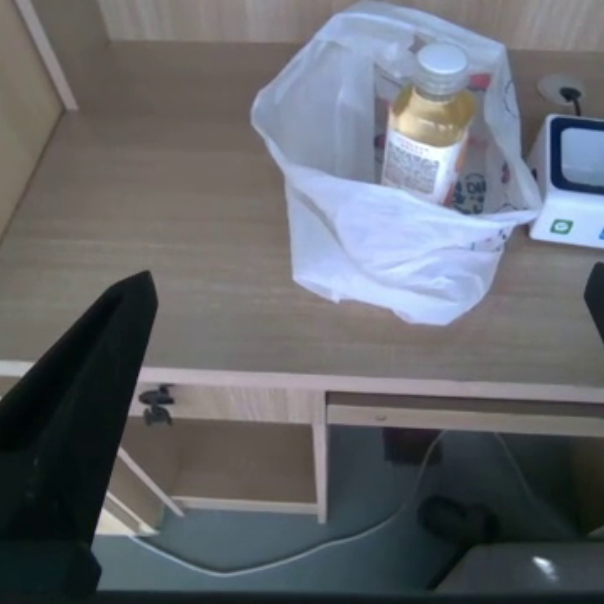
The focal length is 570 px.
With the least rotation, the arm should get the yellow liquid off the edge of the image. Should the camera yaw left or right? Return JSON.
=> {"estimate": "left"}
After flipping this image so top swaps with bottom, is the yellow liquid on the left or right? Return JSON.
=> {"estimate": "right"}
